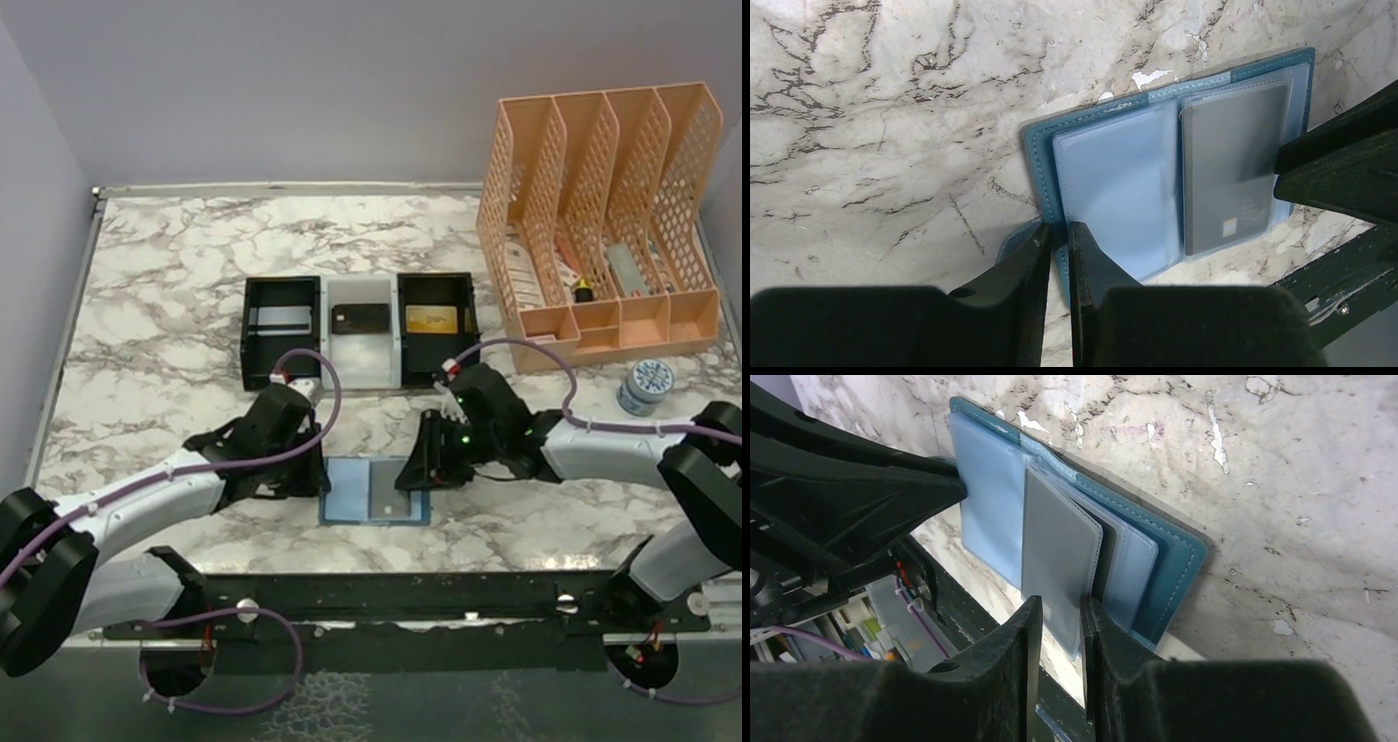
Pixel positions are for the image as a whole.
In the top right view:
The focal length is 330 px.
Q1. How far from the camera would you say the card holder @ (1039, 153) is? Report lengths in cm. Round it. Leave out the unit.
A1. 14

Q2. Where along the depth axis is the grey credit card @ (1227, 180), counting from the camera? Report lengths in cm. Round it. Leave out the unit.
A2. 17

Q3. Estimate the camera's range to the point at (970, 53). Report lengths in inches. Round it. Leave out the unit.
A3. 5

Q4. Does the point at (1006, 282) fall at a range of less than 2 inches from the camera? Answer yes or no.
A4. no

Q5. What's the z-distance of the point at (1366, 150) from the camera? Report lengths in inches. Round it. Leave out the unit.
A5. 5

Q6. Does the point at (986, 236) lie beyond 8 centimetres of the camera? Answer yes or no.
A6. yes

